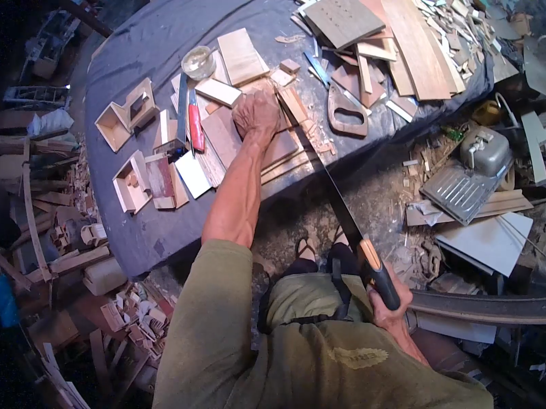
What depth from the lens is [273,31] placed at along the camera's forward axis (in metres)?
0.491

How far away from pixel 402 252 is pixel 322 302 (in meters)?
1.109

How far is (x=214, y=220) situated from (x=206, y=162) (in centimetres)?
26.3

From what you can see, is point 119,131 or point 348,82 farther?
point 119,131

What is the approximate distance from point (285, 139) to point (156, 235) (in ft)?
1.474

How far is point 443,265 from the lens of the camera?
111.8 centimetres

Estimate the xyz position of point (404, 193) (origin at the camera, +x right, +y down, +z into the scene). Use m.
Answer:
(0.869, -0.074, 1.198)

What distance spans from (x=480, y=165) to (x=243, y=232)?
4.826ft

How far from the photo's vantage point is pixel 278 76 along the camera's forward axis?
0.481 meters

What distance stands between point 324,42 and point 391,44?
7.82 inches

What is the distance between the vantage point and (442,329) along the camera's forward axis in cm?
93.0

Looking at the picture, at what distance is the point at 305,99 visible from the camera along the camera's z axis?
1.576 ft

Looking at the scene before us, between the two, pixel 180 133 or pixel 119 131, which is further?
pixel 119 131

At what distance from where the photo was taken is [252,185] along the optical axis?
1.051 feet

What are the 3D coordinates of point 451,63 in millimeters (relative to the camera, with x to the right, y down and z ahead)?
(586, -495, 388)

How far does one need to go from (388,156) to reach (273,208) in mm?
814

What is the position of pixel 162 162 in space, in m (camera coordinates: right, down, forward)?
(-0.277, -0.102, 0.465)

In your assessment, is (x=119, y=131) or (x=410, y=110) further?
(x=119, y=131)

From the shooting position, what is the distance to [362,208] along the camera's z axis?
1222 millimetres

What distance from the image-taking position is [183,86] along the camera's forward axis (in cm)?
47.7

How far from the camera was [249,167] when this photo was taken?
33.5cm
